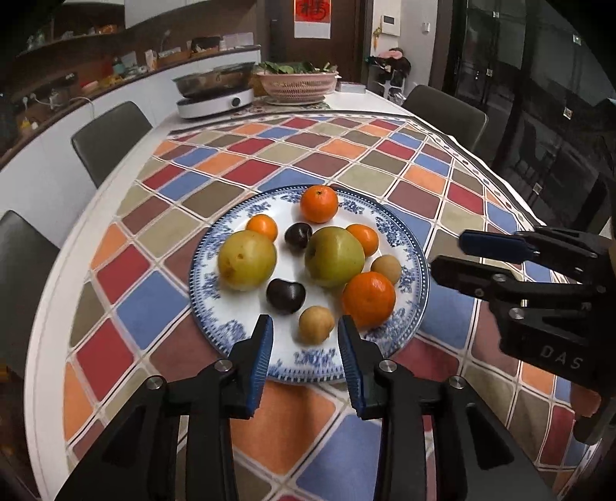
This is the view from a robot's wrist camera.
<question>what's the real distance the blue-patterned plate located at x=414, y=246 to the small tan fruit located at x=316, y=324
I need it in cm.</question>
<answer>About 12.9 cm</answer>
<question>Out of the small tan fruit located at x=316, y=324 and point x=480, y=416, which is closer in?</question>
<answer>Point x=480, y=416</answer>
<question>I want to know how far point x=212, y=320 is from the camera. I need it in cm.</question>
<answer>About 17.1 cm</answer>
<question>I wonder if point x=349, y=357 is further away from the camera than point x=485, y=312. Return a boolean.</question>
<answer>False</answer>
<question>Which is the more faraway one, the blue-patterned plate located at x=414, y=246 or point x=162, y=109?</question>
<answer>Point x=162, y=109</answer>
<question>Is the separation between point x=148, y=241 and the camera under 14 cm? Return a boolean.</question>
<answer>False</answer>
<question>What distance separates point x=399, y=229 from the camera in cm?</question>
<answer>About 23.4 cm</answer>
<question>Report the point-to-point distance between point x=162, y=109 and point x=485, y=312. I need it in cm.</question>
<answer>About 199.9 cm</answer>
